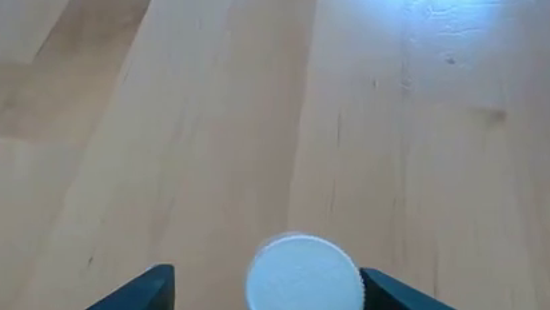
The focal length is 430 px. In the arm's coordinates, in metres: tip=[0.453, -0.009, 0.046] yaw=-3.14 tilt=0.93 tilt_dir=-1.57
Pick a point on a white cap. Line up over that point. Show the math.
White cap: at (305, 281)
Where the gripper would land: (266, 287)
Offset right in the image ≈ 0.008 m
Offset up in the image ≈ -0.003 m
Image right, in the arm's axes = (cos(yaw), sin(yaw)) = (cos(-3.14), sin(-3.14)) = (-1.000, -0.002)
Image up, in the arm's axes = (-sin(yaw), cos(yaw)) = (0.002, -1.000)
Move = offset right · image right + offset up · image up = 0.008 · (-1.000, -0.002) + (-0.003) · (0.002, -1.000) = (-0.008, 0.003) m
Goal = tip + move = (0.453, -0.009) + (-0.008, 0.003) = (0.445, -0.006) m
Length of the move = √((-0.008)² + 0.003²) = 0.009 m
Lined up already (within 0.02 m)? 0.009 < 0.02, so yes
